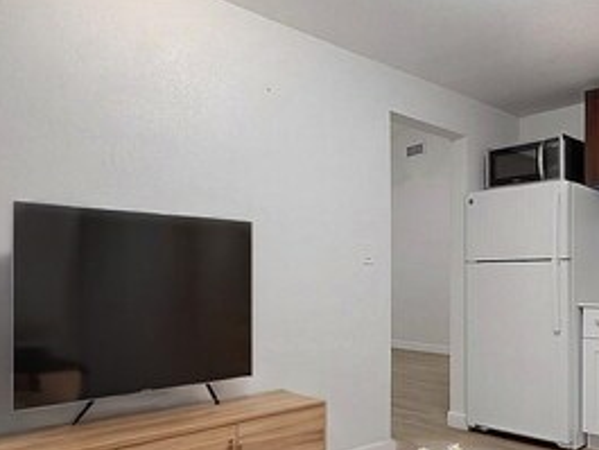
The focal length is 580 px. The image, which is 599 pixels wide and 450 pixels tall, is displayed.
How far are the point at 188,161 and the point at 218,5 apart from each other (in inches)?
31.8

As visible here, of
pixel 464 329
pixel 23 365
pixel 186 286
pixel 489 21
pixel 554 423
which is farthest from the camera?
pixel 464 329

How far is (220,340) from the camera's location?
8.75ft

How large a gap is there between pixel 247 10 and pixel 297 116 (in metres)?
0.59

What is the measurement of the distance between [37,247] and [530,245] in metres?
3.06

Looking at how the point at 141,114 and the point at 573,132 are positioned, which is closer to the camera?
the point at 141,114

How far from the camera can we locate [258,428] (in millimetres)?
2470

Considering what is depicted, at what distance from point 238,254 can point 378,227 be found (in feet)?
3.94

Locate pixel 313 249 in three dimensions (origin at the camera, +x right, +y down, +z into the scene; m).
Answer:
(0.09, 0.15, 3.31)

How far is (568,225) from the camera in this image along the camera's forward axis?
12.2 ft

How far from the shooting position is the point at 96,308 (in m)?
2.30

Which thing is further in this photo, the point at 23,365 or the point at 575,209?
the point at 575,209

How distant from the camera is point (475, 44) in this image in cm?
340

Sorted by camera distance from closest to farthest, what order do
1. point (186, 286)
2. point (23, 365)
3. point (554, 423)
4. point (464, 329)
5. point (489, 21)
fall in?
1. point (23, 365)
2. point (186, 286)
3. point (489, 21)
4. point (554, 423)
5. point (464, 329)

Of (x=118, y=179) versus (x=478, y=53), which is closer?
(x=118, y=179)

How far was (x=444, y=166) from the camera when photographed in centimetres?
766

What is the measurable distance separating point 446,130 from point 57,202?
2.76 m

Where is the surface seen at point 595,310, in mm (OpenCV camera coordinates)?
(1983, 577, 3642)

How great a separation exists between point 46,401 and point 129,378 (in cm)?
32

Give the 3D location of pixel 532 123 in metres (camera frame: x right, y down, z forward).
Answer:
(1.98, -0.84, 4.76)

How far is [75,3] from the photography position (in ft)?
8.42

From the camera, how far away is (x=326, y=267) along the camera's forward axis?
3.36 meters

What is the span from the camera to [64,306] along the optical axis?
7.31ft
